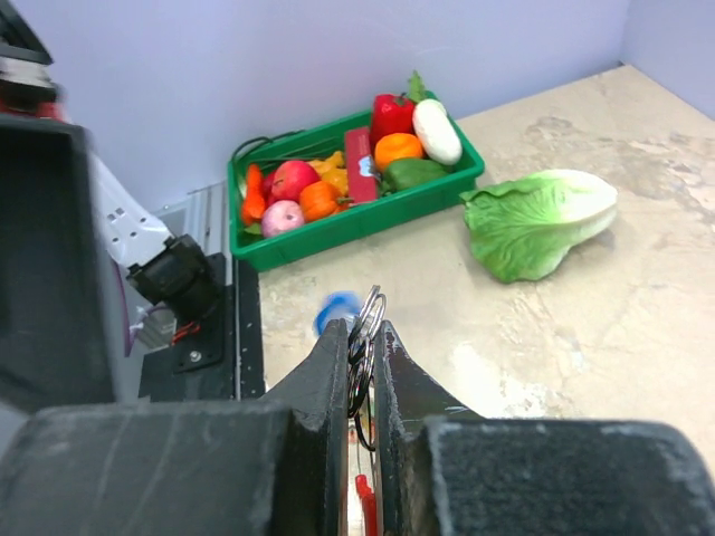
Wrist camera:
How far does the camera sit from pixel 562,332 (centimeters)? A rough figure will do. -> 48cm from the camera.
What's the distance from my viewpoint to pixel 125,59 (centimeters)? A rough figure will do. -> About 63cm from the camera.
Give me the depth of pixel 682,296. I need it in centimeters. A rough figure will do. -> Its depth is about 48cm.
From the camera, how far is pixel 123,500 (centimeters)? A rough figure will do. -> Roughly 3cm from the viewpoint.
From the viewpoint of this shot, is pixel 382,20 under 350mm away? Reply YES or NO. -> NO
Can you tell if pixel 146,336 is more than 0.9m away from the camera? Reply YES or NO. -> NO
